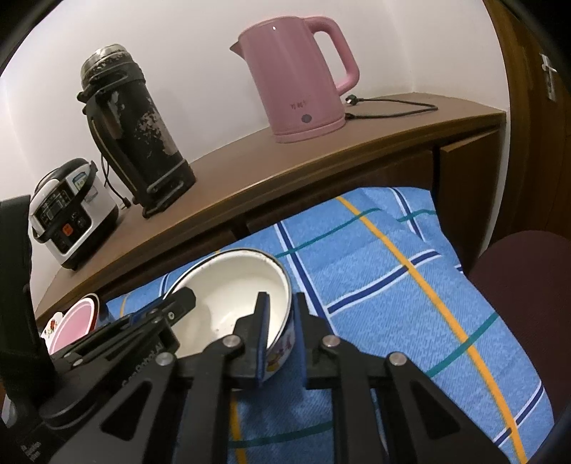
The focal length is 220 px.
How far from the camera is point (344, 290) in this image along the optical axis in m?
0.159

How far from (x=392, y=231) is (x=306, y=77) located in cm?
27.8

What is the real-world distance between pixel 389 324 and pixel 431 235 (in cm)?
13.6

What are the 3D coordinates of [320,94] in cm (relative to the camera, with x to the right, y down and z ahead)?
(6.8, -24.4, 29.1)

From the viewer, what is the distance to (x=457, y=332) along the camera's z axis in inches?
3.85

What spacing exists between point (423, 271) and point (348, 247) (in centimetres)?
7.1

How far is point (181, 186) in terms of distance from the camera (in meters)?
0.333

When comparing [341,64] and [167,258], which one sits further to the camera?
[341,64]

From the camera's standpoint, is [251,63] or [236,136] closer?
[251,63]

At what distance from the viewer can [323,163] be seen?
0.253m

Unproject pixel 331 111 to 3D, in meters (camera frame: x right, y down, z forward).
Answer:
(0.087, -0.222, 0.310)

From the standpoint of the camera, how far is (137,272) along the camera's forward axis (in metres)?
0.281

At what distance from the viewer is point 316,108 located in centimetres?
30.0

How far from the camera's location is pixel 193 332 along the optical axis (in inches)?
6.14

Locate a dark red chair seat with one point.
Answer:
(525, 271)

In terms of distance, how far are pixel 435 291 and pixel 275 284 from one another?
0.387ft

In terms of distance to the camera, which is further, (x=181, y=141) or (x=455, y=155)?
(x=181, y=141)

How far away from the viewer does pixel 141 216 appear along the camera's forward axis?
0.356m
